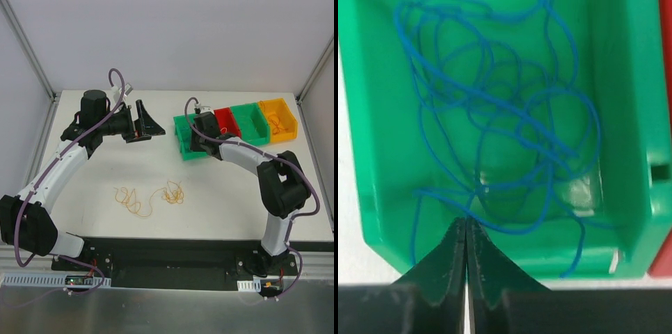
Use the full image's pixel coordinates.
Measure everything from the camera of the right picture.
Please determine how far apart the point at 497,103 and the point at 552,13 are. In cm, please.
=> 5.7 centimetres
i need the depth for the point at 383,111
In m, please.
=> 0.155 metres
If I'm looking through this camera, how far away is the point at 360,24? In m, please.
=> 0.145 metres
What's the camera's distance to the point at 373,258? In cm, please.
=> 21.8 centimetres
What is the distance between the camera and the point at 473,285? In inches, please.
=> 3.0 inches
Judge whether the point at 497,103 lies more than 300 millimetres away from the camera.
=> nope
